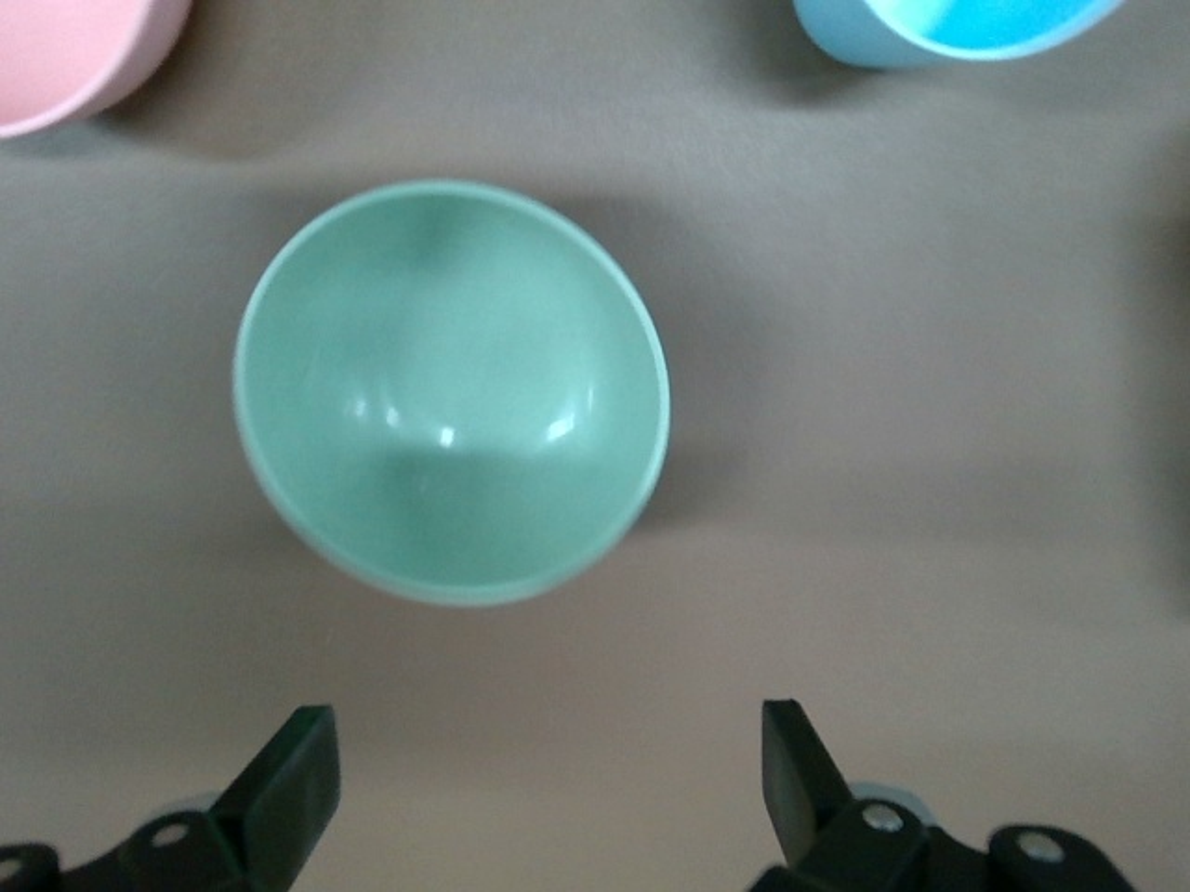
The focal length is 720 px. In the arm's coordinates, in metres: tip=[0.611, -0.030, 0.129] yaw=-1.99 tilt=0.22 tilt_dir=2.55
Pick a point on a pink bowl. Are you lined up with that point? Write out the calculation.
Pink bowl: pixel (77, 56)
Where the gripper would land: (574, 547)
Gap right in the picture ≈ -0.160 m
Gap up in the picture ≈ 0.155 m
Picture right, in the arm's axes = (cos(yaw), sin(yaw)) = (cos(-1.99), sin(-1.99)) = (-0.407, -0.913)
Picture up, in the arm's axes = (-sin(yaw), cos(yaw)) = (0.913, -0.407)
Move = gap right * picture right + gap up * picture up = -0.160 * (-0.407, -0.913) + 0.155 * (0.913, -0.407) = (0.207, 0.083) m
New position = tip + move = (0.611, -0.030) + (0.207, 0.083) = (0.818, 0.053) m
Distance to move = sqrt(0.207^2 + 0.083^2) = 0.223 m
Lined up (within 0.02 m)? 0.223 >= 0.02, so no
